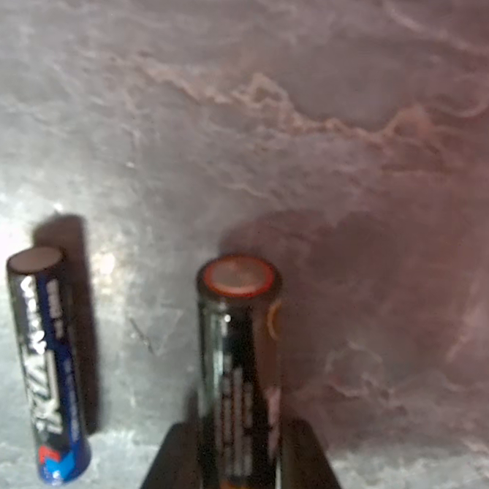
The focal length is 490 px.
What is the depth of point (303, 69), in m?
0.07
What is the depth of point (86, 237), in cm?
8.6
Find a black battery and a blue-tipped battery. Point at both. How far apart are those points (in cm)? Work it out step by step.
Black battery: pixel (238, 283), depth ≈ 7.7 cm
Blue-tipped battery: pixel (39, 274), depth ≈ 7.9 cm
Offset in the image plane ≈ 3.2 cm
Depth offset = 7.9 - 7.7 = 0.2 cm
Straight-line distance = √(offset in the image plane² + depth offset²) = √(3.2² + 0.2²) = 3.2 cm
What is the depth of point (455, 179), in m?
0.08
